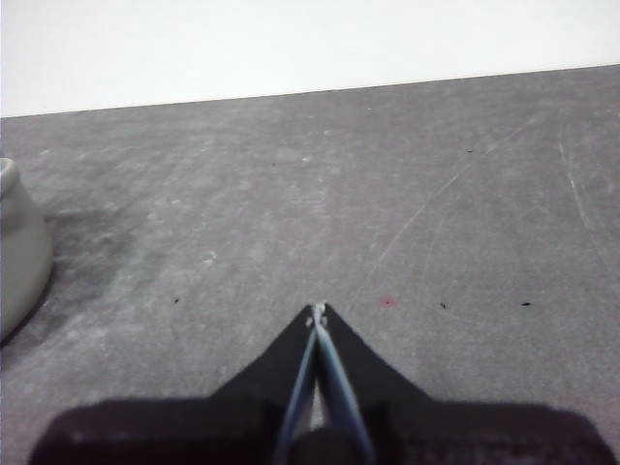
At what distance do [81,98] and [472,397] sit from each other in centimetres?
84.0

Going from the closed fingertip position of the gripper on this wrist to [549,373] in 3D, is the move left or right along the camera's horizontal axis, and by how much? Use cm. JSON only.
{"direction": "right", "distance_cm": 12.8}

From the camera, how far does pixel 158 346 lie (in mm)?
294

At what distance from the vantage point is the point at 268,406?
0.205ft

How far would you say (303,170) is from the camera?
1.619ft

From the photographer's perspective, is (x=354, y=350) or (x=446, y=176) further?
(x=446, y=176)

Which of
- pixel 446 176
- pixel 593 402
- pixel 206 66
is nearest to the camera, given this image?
pixel 593 402

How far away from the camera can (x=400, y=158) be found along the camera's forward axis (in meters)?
0.490

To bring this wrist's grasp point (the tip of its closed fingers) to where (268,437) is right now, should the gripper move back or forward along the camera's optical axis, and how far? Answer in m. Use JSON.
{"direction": "back", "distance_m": 0.071}

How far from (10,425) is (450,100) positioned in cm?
60.9

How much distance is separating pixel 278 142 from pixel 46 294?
322 millimetres

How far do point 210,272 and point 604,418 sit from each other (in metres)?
0.275

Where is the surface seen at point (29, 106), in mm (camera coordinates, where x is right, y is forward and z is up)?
(-543, 826, 236)

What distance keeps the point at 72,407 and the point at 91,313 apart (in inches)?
3.36

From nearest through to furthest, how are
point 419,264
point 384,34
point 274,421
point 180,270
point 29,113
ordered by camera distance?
1. point 274,421
2. point 419,264
3. point 180,270
4. point 384,34
5. point 29,113

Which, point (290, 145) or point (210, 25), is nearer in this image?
point (290, 145)

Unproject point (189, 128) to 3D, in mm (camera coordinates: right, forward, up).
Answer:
(-194, 661, 155)

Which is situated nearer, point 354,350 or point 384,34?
point 354,350

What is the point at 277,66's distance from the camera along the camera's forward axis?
73.8cm

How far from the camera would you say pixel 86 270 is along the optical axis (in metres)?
0.379

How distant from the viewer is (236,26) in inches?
27.91

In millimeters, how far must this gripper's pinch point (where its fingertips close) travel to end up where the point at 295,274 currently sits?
207

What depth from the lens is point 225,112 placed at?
27.84 inches

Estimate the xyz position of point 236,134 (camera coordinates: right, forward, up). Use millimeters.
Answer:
(-114, 616, 137)

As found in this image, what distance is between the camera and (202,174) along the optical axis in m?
0.515

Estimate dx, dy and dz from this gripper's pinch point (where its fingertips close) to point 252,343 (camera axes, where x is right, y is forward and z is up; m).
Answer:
(-0.043, 0.153, -0.048)

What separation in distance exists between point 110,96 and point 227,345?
684mm
